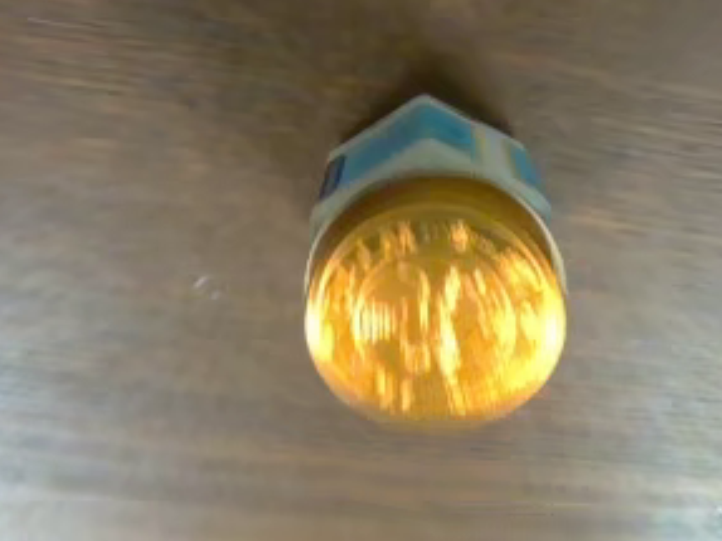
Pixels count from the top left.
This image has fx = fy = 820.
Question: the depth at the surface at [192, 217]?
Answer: Around 17.8 cm.

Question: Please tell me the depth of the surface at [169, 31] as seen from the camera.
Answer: Around 16.1 cm.

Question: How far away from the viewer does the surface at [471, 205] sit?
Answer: Around 11.9 cm.

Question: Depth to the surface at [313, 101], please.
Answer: Around 16.5 cm.

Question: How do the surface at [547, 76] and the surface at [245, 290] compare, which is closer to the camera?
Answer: The surface at [547, 76].

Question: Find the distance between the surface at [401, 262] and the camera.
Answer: Around 12.1 cm.

